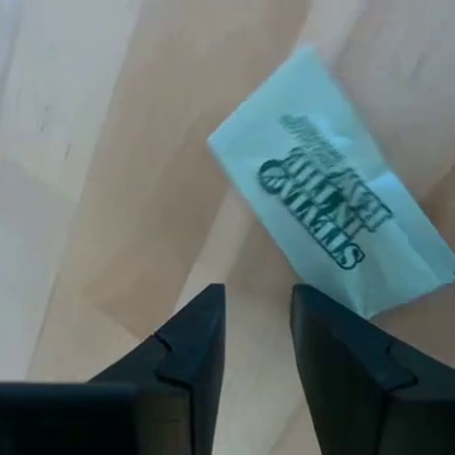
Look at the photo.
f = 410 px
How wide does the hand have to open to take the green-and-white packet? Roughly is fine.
For the green-and-white packet, the width is 3 cm.

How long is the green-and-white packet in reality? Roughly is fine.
The longest measurement of the green-and-white packet is around 6 cm.

